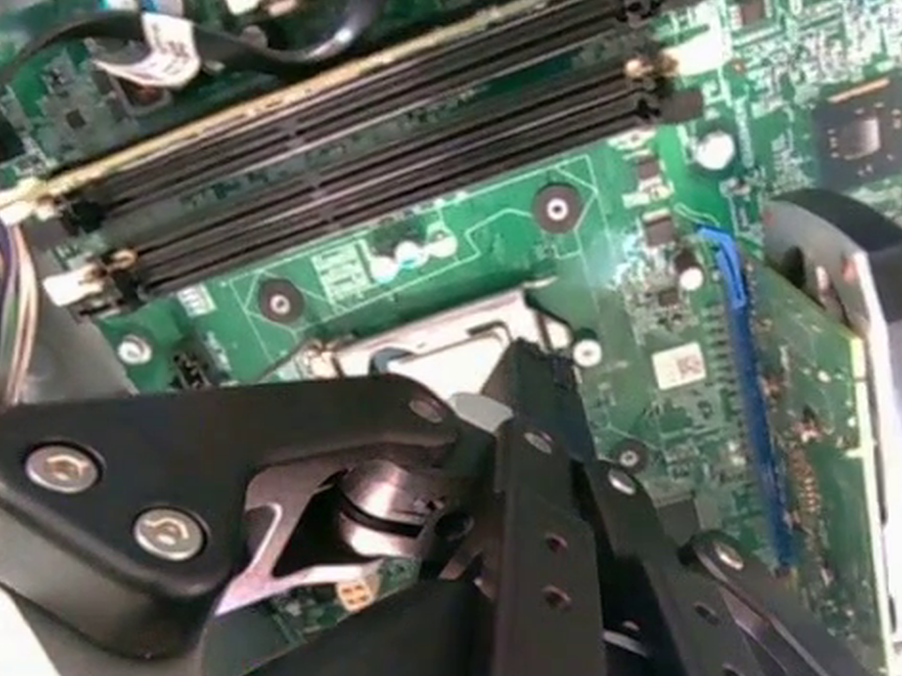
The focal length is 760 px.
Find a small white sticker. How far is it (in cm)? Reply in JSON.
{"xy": [676, 366], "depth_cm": 20.6}
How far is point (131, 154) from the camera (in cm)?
15.1
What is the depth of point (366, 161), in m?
0.175
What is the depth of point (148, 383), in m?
0.211
